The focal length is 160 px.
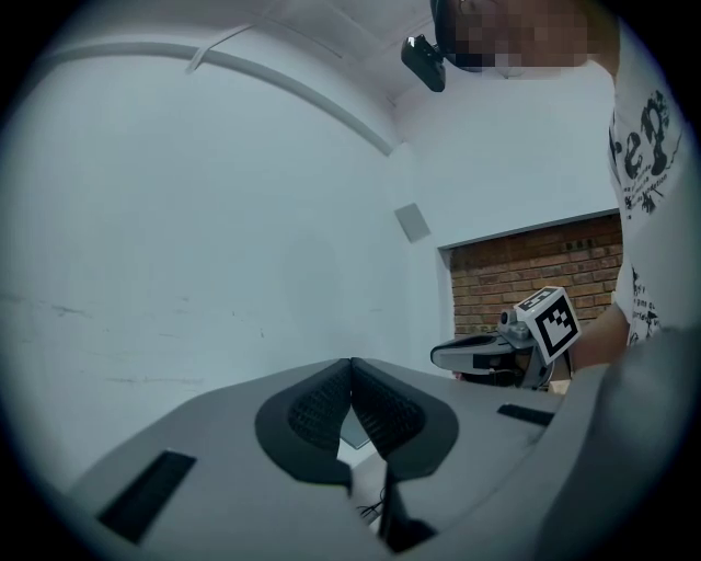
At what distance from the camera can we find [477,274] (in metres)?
0.933

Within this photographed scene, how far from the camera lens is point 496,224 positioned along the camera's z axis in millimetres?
736

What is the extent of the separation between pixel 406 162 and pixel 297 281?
116.6 centimetres

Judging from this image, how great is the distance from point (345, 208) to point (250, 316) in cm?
58.0

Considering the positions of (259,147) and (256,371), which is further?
(259,147)

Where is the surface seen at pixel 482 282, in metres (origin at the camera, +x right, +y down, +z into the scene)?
(0.842, 0.019, 0.905)

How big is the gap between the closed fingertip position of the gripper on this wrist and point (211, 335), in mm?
448

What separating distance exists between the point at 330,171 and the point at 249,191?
0.395 metres

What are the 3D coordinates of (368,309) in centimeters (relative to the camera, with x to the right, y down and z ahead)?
(7.6, 13.6, 73.0)

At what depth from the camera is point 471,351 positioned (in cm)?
16.6

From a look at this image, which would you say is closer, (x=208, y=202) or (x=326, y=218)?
(x=208, y=202)

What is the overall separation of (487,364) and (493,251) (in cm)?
106.4

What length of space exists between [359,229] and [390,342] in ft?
1.911

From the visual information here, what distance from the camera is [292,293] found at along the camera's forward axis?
0.512 m

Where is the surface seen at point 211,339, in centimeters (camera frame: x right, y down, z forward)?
(-36.3, 15.6, 34.1)

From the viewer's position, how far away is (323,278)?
0.596 meters

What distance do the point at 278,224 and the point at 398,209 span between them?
0.749m

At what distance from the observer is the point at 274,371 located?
0.433 metres

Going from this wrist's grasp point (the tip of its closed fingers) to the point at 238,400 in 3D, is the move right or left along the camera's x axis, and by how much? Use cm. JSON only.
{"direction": "left", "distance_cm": 5.0}

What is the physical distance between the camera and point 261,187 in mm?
470

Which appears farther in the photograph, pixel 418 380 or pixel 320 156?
pixel 320 156

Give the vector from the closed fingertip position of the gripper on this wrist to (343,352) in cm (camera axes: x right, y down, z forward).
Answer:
(-4.0, 22.9, 49.7)

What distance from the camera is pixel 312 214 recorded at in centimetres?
59.7

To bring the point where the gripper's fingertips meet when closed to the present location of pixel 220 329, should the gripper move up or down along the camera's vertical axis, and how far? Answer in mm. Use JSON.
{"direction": "down", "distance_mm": 79}

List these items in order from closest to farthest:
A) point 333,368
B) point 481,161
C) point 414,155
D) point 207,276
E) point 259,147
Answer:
point 333,368, point 207,276, point 259,147, point 481,161, point 414,155

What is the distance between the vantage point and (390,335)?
811mm

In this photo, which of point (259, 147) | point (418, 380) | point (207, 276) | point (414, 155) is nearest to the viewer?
point (418, 380)
